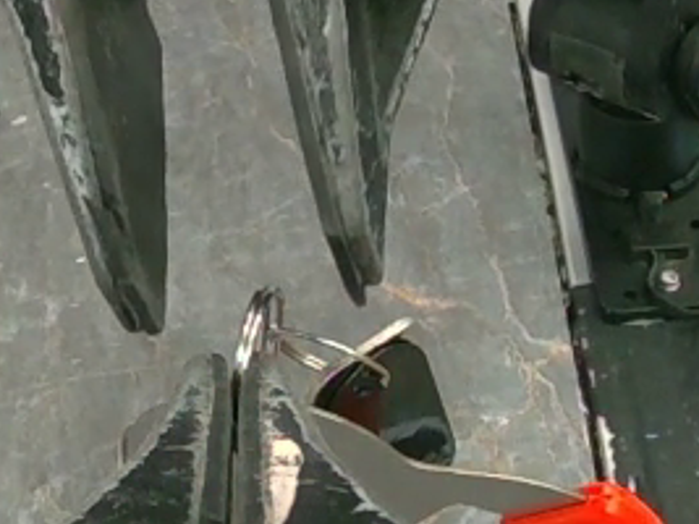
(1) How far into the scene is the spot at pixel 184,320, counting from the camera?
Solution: ~611 mm.
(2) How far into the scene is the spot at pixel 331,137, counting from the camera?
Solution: ~136 mm.
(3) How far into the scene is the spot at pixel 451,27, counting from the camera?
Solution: ~734 mm.
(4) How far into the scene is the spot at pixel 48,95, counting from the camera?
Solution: ~140 mm.
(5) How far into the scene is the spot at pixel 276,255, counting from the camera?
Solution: ~631 mm.
